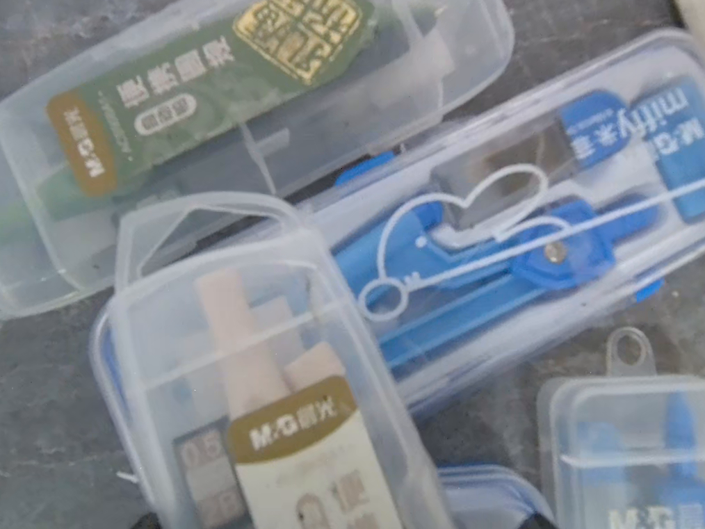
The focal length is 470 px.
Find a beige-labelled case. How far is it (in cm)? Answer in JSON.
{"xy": [303, 495], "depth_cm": 7.6}
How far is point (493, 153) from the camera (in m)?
0.108
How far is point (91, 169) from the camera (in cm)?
9.7
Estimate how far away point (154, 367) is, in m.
0.088
